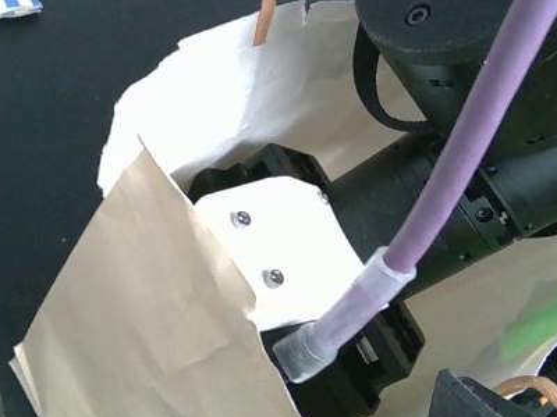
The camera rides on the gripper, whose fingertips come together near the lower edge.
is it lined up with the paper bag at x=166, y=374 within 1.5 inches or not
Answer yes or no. no
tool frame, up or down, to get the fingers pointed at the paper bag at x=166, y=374 down
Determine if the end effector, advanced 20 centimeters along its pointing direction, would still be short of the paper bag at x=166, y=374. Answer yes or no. no
